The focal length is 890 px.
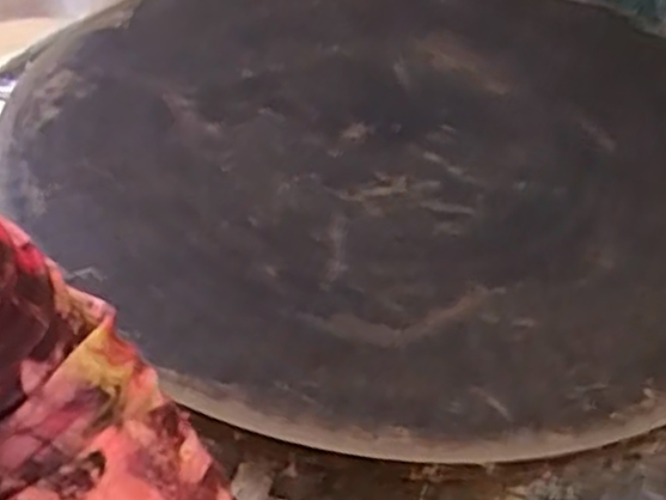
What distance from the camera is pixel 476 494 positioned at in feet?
1.622

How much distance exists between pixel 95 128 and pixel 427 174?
10.01 inches

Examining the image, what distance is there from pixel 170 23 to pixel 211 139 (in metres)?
0.168

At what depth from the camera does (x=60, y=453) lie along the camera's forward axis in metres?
0.288

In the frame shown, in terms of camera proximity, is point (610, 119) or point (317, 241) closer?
point (317, 241)

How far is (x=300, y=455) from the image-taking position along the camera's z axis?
0.476 metres

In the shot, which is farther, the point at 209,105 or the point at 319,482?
the point at 209,105

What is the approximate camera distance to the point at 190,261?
22.39 inches

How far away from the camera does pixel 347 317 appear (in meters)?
0.536

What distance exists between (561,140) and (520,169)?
5.4 cm

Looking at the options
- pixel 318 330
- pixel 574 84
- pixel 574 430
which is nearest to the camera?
pixel 574 430

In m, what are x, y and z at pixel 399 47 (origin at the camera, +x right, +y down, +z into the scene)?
(0.055, -0.170, 0.768)

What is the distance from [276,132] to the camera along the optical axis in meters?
0.670

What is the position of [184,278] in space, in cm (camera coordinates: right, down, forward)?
(-9.4, 1.8, 55.8)

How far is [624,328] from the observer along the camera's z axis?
0.544 metres

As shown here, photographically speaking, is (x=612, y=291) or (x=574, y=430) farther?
(x=612, y=291)

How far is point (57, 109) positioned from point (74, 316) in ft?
1.380

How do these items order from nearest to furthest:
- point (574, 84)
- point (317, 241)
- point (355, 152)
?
point (317, 241), point (355, 152), point (574, 84)

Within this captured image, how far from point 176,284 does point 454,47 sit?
0.348 meters

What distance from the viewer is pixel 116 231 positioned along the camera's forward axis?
596 millimetres

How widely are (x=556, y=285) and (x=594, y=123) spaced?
0.170 m

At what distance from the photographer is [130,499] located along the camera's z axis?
291 mm

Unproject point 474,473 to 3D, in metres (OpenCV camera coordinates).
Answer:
(0.074, 0.118, 0.475)
